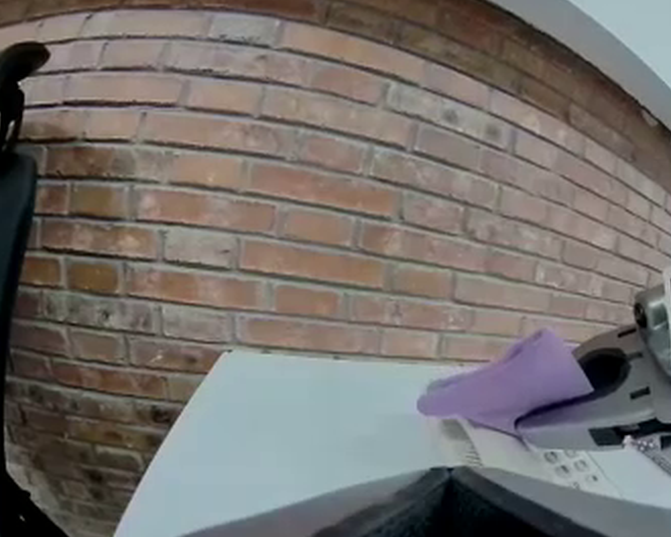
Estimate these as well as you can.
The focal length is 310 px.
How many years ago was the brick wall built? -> Can't tell from the photo
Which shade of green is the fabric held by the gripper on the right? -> It isn't green; it's purple
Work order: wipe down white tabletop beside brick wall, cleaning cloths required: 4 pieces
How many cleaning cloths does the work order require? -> 4 pieces
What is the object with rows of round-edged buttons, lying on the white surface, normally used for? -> Pressing its buttons to enter numbers
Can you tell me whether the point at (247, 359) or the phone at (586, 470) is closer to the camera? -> phone at (586, 470)
